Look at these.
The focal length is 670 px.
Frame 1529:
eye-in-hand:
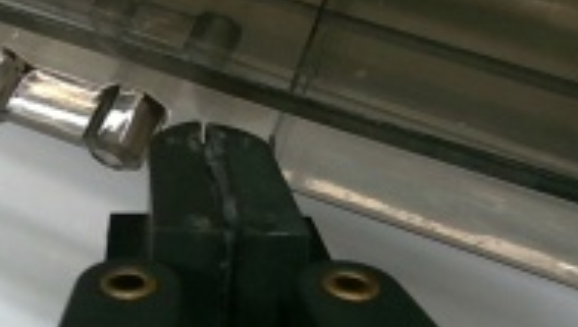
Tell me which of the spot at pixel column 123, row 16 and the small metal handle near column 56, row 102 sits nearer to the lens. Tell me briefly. The small metal handle near column 56, row 102 sits closer.
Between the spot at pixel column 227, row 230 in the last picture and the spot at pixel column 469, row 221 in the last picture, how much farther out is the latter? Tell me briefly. Around 2.0 cm deeper.
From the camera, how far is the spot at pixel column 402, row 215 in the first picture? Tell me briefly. Estimated at 10.3 cm.
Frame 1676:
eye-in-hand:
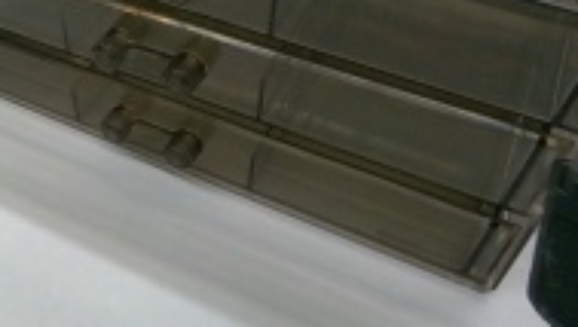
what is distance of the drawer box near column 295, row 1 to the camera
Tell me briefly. It's about 17.1 cm away.
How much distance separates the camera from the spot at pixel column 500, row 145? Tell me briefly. I'd say 18.2 cm.
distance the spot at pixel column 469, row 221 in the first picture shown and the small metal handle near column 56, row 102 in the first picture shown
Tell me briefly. Just about 6.2 cm.
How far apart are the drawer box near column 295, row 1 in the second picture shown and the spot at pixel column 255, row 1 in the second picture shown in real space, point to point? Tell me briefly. Looks like 1.1 cm.
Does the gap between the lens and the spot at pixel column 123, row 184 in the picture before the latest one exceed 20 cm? No
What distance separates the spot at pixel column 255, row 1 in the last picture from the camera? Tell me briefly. Its depth is about 17.6 cm.
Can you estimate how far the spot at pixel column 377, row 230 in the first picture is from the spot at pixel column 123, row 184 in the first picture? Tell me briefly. Close to 5.8 cm.
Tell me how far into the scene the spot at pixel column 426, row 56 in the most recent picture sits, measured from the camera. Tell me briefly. The depth is 17.0 cm.
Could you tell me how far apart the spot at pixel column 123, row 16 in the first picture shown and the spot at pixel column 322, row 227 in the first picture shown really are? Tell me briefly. Roughly 6.7 cm.
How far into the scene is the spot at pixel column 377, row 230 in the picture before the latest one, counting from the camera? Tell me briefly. Estimated at 15.1 cm.
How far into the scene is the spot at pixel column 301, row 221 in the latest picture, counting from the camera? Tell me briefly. The depth is 23.2 cm.
